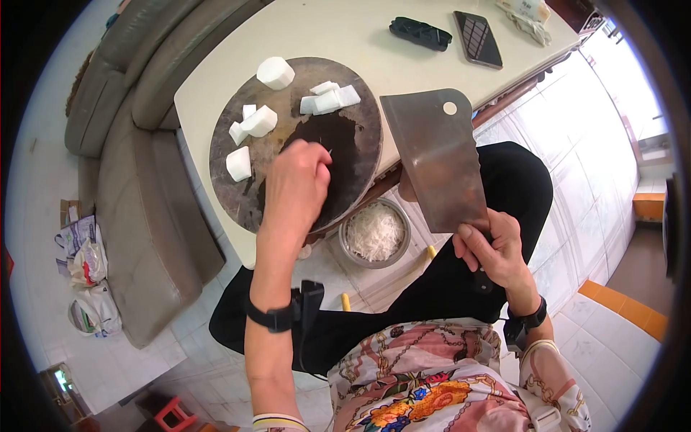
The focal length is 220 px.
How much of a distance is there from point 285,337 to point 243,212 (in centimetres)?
20.6

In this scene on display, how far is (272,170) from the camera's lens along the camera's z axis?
0.226m

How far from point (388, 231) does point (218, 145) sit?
1.859 feet

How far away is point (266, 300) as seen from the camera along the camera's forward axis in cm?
23.1

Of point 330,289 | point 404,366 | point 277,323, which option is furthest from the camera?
point 330,289

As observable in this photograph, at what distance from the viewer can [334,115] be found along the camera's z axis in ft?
0.952

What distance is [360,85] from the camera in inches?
10.90

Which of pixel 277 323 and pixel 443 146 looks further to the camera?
pixel 277 323

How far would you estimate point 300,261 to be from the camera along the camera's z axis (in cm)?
86.9

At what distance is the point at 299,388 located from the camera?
995mm

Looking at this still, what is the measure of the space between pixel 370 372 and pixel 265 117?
1.394 feet

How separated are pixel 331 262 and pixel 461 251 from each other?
639mm

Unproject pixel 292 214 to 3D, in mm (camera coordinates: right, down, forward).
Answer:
(-52, -13, 224)

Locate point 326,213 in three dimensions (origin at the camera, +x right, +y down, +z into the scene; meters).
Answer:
(-0.024, -0.019, 0.303)

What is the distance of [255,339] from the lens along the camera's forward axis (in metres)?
0.240

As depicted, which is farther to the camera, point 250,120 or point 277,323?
point 250,120

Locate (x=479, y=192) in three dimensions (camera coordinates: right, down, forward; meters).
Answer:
(0.134, -0.035, 0.188)

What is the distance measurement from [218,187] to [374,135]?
27.7cm

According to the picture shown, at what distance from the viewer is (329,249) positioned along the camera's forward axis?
837 millimetres

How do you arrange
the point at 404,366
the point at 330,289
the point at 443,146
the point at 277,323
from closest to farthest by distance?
the point at 443,146 → the point at 277,323 → the point at 404,366 → the point at 330,289

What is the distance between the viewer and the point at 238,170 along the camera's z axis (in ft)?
1.025

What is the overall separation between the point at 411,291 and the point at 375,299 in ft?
1.426
